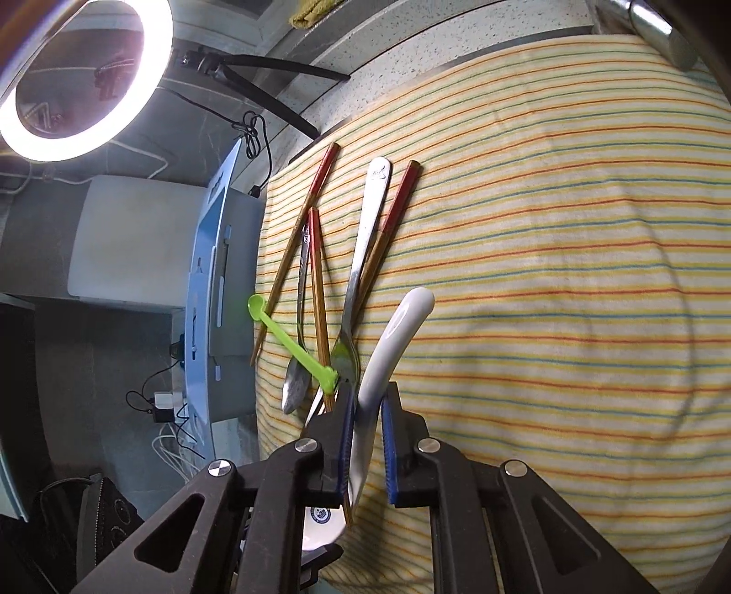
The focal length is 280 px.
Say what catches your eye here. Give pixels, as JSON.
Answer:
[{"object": "ring light", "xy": [77, 82]}]

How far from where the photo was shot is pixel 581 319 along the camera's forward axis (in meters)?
0.09

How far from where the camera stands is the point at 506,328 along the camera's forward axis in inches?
4.29

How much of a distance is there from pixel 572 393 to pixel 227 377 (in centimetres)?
28.6

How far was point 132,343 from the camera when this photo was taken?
24.70 inches

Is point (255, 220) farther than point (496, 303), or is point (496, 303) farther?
point (255, 220)

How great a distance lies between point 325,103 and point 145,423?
94.3cm

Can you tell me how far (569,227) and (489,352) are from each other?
0.06 meters

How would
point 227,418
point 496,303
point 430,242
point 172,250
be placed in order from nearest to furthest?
1. point 496,303
2. point 430,242
3. point 227,418
4. point 172,250

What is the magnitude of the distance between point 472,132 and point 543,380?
0.422 feet

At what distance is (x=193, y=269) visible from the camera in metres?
0.38

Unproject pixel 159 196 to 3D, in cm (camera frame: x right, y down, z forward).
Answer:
(-47.0, -27.1, 46.5)

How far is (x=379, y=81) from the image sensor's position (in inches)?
9.11

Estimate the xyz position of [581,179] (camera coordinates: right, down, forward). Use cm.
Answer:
(9.0, -5.8, 8.3)

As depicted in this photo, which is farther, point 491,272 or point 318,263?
point 318,263

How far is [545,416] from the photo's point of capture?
0.09 m

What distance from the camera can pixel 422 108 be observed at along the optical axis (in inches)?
5.72

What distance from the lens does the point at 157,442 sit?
635mm
